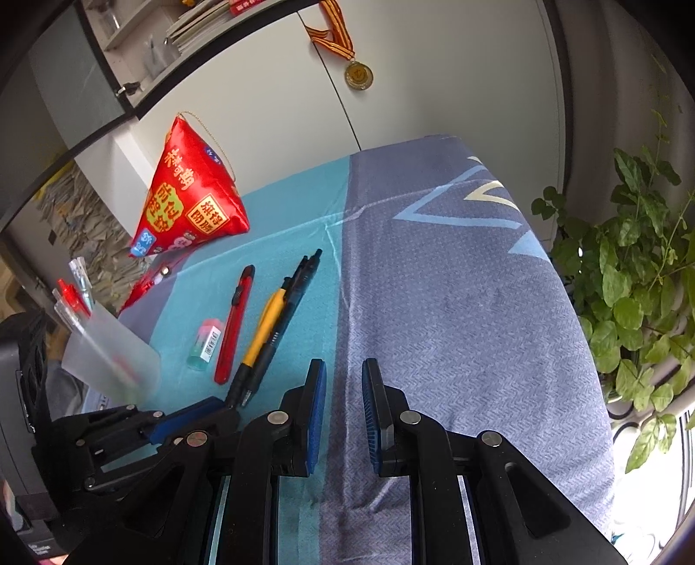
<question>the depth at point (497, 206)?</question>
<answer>about 187 mm</answer>
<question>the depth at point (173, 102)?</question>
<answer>about 418 mm</answer>
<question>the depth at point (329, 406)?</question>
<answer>about 141 mm</answer>
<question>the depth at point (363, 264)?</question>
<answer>about 203 mm</answer>
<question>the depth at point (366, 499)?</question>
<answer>about 99 mm</answer>
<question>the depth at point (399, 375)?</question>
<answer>about 137 mm</answer>
